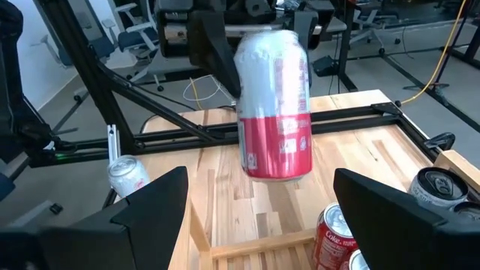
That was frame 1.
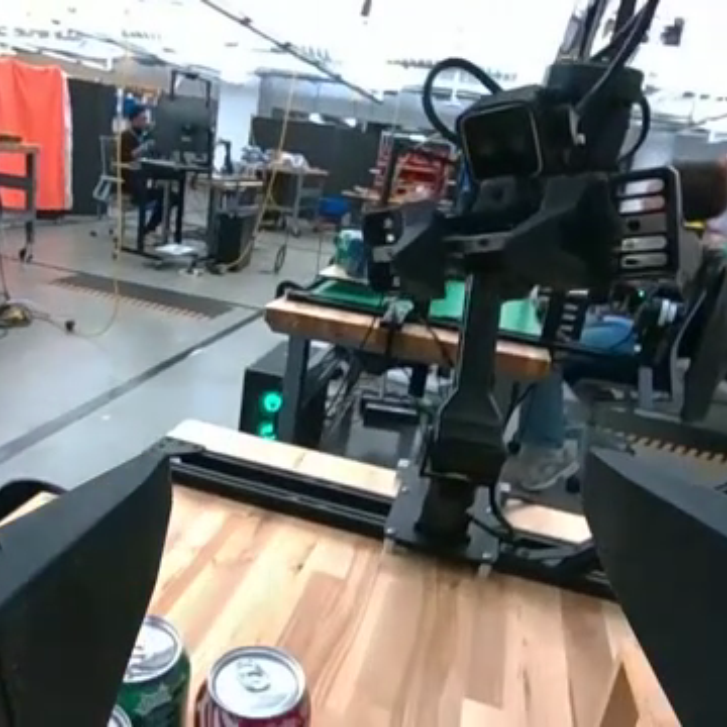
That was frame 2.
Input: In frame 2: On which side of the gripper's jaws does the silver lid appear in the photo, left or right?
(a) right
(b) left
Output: b
